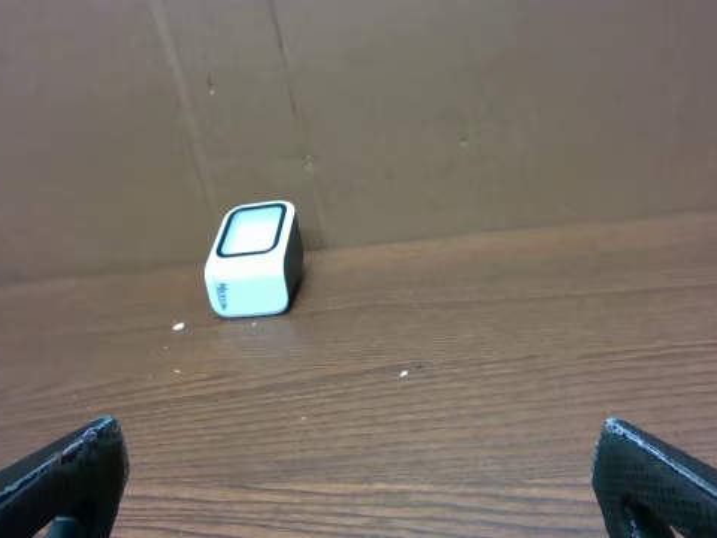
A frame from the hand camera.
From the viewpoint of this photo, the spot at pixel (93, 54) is 595 millimetres away.
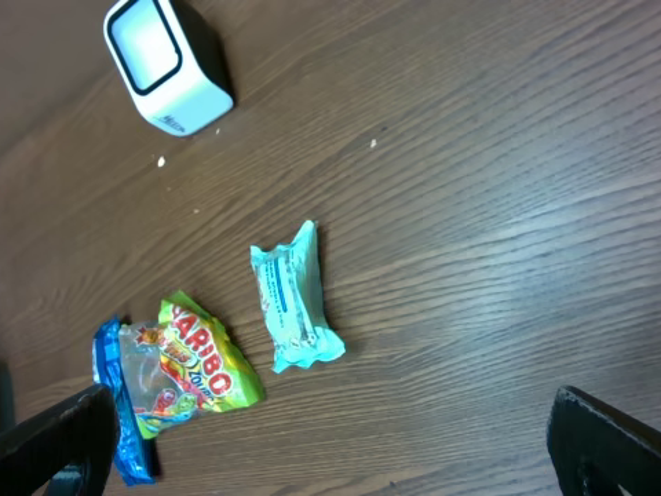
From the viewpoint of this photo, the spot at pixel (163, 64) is 435 millimetres away.
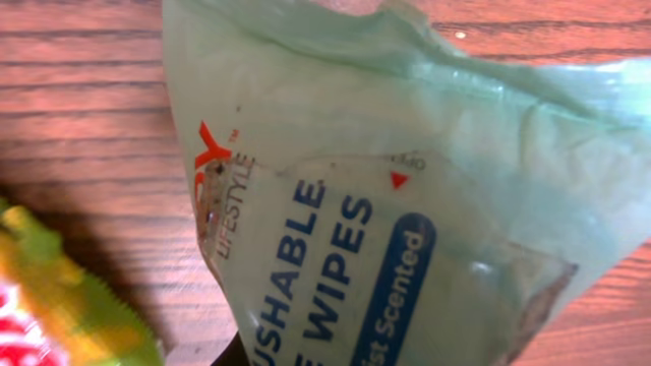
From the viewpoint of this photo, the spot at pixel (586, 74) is 121 millimetres away.
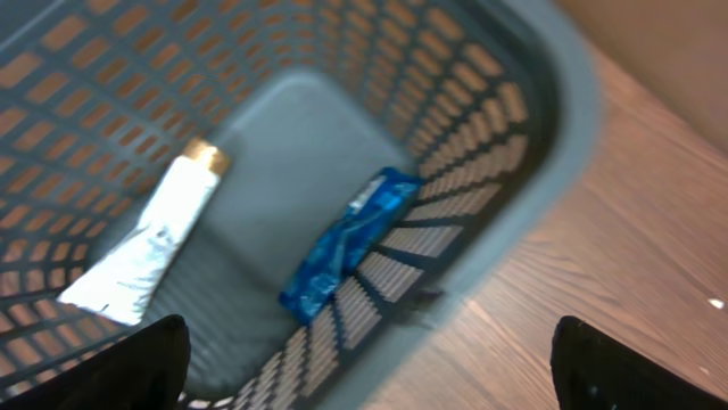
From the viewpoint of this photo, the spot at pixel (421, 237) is 277 millimetres away.
